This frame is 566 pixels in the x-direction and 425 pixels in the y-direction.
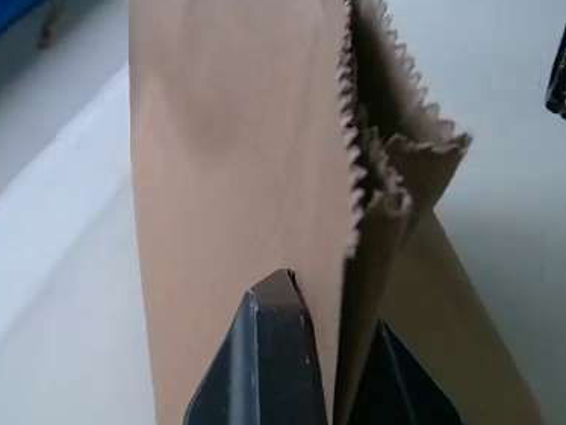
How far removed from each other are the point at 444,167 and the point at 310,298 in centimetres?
2.3

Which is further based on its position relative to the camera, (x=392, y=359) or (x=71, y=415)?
(x=71, y=415)

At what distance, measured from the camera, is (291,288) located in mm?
81

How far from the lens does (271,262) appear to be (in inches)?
3.82

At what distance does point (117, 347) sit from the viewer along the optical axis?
22.4 centimetres

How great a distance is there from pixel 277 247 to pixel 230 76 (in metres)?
0.05

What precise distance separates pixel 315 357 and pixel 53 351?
0.18m

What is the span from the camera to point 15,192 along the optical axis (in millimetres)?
289

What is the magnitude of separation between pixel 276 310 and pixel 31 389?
170mm

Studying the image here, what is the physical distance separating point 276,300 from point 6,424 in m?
0.17

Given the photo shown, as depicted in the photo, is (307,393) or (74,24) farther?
(74,24)

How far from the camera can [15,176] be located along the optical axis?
29.8cm

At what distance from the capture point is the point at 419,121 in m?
0.07

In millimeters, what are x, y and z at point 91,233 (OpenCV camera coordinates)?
(-87, 10, 269)

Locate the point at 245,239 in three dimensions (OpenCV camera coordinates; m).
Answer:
(-0.007, 0.005, 0.112)

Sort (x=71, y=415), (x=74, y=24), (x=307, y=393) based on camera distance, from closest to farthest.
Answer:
(x=307, y=393)
(x=71, y=415)
(x=74, y=24)

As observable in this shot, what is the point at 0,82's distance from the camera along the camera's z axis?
362 millimetres

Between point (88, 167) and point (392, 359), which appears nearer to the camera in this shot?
point (392, 359)

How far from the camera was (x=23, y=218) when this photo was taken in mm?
275

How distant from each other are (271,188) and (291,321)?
0.103 ft

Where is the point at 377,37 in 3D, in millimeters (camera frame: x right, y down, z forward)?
(11, -20, 71)

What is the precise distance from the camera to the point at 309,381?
0.06 meters

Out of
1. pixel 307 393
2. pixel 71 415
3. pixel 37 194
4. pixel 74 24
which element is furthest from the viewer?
pixel 74 24
